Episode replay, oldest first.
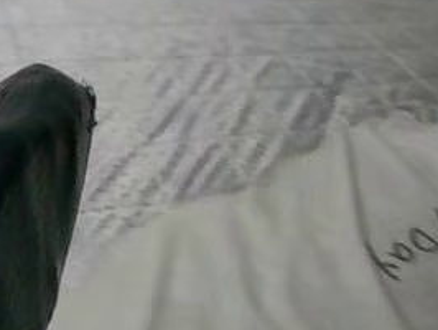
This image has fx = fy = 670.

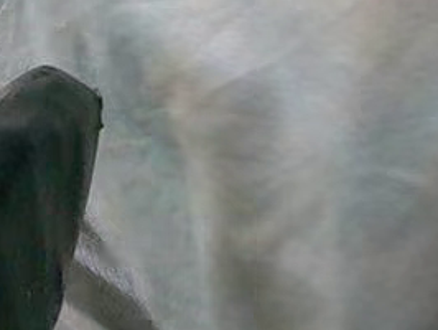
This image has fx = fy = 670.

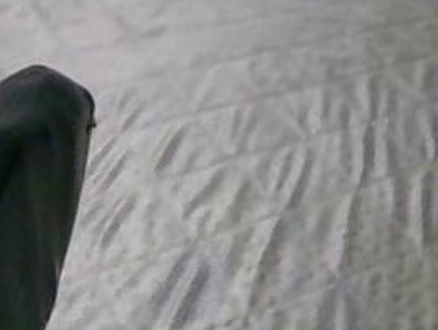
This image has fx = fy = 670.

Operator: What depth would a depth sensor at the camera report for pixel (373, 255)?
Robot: Relative to the camera, pixel (373, 255) sits at a depth of 65.4 centimeters.
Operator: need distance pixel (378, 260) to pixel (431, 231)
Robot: The segment joining pixel (378, 260) and pixel (431, 231) has a length of 7.4 centimeters.
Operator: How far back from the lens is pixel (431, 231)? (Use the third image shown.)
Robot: Pixel (431, 231) lies at roughly 67.9 centimeters from the camera.
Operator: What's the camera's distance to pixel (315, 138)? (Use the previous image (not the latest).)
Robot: Pixel (315, 138) has a depth from the camera of 10.7 centimeters.
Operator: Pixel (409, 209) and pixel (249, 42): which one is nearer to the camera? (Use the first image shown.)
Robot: Looking at pixel (409, 209) and pixel (249, 42), what sits nearer the lens is pixel (409, 209).
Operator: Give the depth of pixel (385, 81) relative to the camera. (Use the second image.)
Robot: The picture puts pixel (385, 81) at a depth of 9.8 centimeters.
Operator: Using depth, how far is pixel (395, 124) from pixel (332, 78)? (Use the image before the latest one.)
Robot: The distance of pixel (395, 124) from pixel (332, 78) is about 1.2 centimeters.
